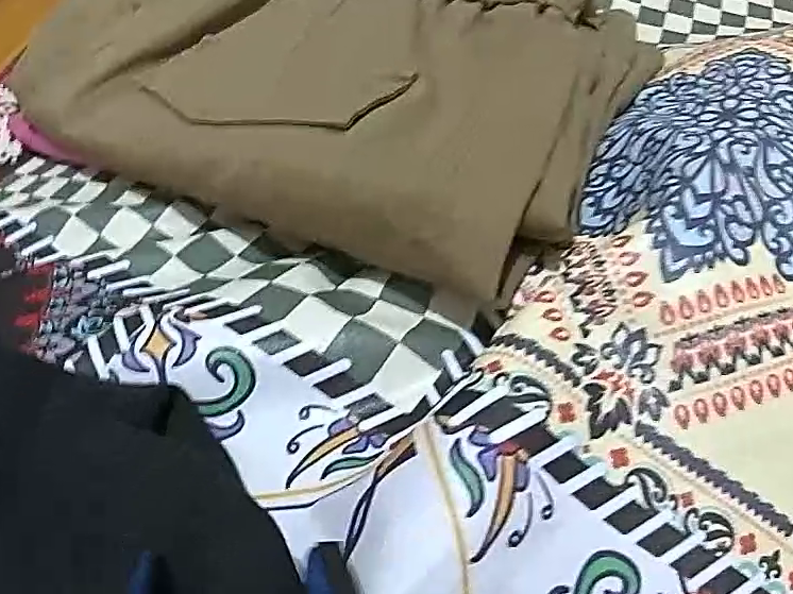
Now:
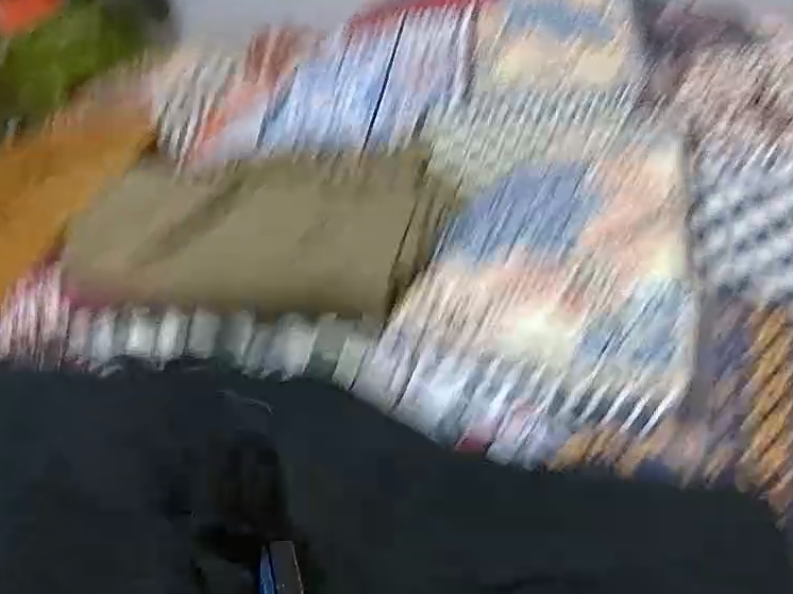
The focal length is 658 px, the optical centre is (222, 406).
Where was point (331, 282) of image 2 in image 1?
[408, 199]
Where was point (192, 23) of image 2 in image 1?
out of view
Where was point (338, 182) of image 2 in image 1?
out of view
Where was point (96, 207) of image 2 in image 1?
out of view
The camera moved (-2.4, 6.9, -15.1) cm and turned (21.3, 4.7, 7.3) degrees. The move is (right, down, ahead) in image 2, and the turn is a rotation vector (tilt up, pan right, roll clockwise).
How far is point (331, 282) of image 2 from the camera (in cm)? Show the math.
Match in image 1: (408, 199)
Lens distortion: too large to triangulate
Estimated depth ~ 33.4 cm
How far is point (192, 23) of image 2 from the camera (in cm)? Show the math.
Match in image 1: out of view, so can't triangulate
Estimated depth ~ 155.3 cm
